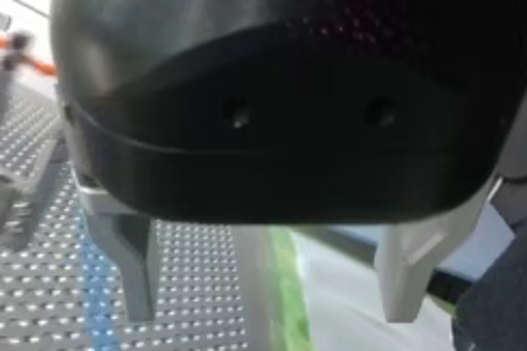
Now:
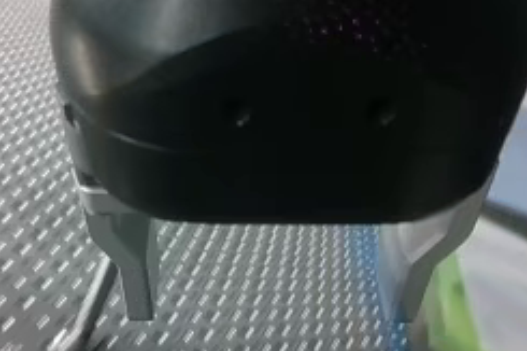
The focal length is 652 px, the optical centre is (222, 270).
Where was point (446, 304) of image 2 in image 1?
[291, 348]
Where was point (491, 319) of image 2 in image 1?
out of view
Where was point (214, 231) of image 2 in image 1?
[54, 290]
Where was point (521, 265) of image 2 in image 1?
[362, 294]
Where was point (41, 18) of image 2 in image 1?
out of view
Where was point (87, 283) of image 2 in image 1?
out of view
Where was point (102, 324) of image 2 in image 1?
out of view
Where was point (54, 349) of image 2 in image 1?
out of view
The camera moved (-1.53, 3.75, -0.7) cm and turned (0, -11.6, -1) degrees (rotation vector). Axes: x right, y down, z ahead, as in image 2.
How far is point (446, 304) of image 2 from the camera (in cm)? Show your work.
Match in image 1: (291, 348)
Lens distortion: small
Without the rotation = (291, 348) rotated by (0, 11.6, 1) degrees = (428, 354)
Disparity in y = 354 − 304 = 50 px
Pixels from centre = 354 − 270 = 84 px
Depth = (focal length × move down − pixels from centre × move ahead) / disparity = (652 × 3.75 − 84 × (-0.7)) / 50 = (2445 − (-58.8)) / 50 = 2503.8 / 50 = 50.1 cm
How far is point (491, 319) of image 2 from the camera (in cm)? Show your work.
Match in image 1: out of view, so can't triangulate
Depth ≈ 52.6 cm
